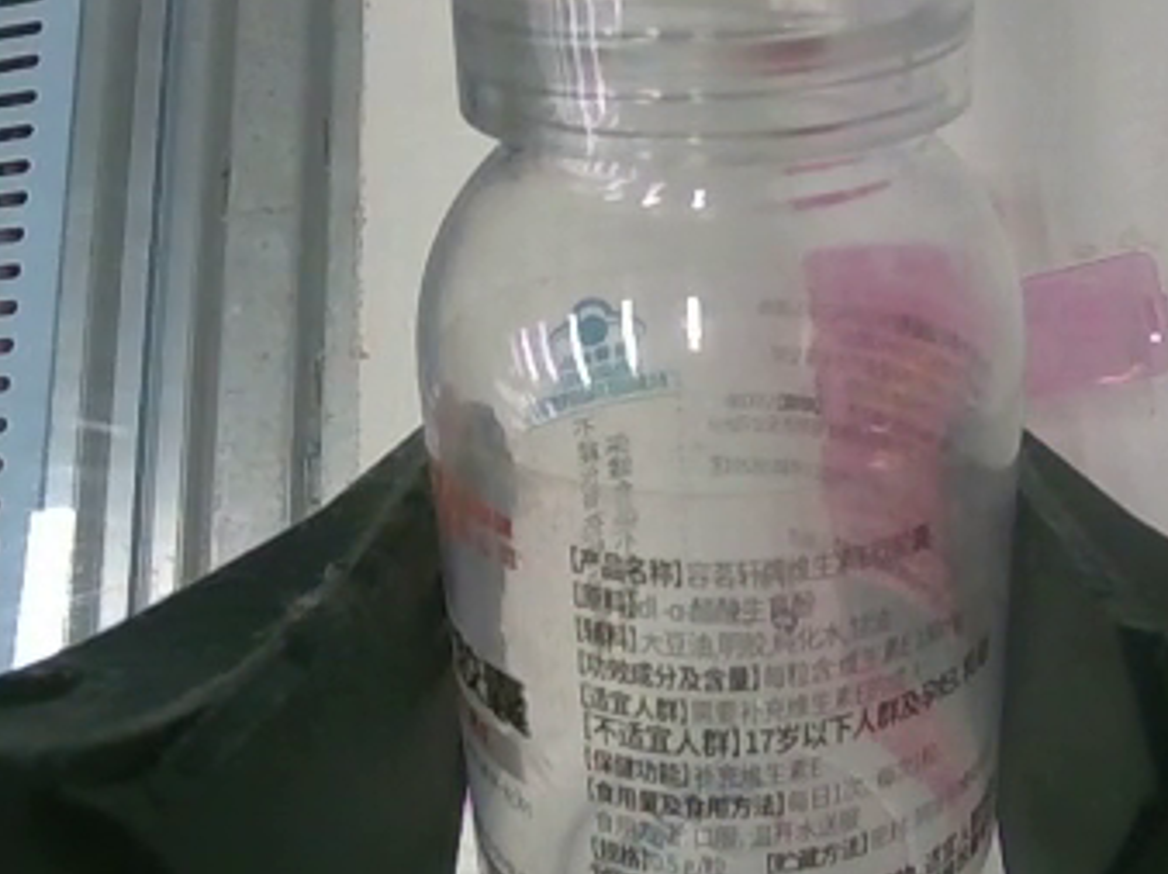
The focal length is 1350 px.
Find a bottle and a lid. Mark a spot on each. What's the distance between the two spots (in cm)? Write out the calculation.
Bottle: at (717, 585), depth ~ 9.7 cm
Lid: at (710, 15), depth ~ 8.8 cm
Gap across the image ~ 3.9 cm
Depth gap = 9.7 - 8.8 = 0.9 cm
Distance = sqrt(gap across the image**2 + depth gap**2) = sqrt(3.9**2 + 0.9**2) = 4.0 cm
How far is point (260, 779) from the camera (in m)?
0.074
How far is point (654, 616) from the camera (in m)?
0.098
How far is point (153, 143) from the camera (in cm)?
38.2
